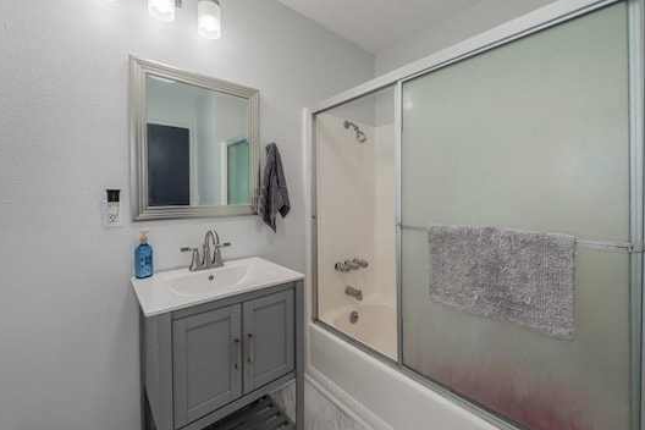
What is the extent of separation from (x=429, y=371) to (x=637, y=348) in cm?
72

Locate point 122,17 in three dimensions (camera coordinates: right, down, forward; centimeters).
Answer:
(-88, -87, 116)

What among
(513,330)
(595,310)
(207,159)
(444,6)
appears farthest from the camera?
(444,6)

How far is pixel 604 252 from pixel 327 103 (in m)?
1.44

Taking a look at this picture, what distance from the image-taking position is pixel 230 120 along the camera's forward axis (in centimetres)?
151

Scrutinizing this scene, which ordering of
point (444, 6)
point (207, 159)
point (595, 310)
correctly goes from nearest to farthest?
1. point (595, 310)
2. point (207, 159)
3. point (444, 6)

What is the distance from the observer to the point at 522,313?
3.50 ft

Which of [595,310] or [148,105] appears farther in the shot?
[148,105]

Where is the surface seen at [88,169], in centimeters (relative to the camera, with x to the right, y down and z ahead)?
(-96, -19, 111)

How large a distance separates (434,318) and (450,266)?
0.27m

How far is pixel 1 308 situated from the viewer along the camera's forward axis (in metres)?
0.99

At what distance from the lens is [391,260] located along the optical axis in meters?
2.23

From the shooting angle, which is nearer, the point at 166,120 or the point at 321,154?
the point at 166,120

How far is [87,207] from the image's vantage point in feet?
3.67

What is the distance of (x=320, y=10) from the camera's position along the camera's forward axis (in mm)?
1771

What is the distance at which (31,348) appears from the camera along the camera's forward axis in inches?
41.0

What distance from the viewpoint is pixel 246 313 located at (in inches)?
45.6

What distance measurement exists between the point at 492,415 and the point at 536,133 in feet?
3.57

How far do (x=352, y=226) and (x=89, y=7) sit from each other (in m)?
1.88

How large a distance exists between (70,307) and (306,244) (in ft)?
3.93

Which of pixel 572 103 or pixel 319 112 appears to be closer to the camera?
pixel 572 103

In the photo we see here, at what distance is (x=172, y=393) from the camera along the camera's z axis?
99cm

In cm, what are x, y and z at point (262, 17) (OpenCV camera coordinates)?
(-37, -119, 161)
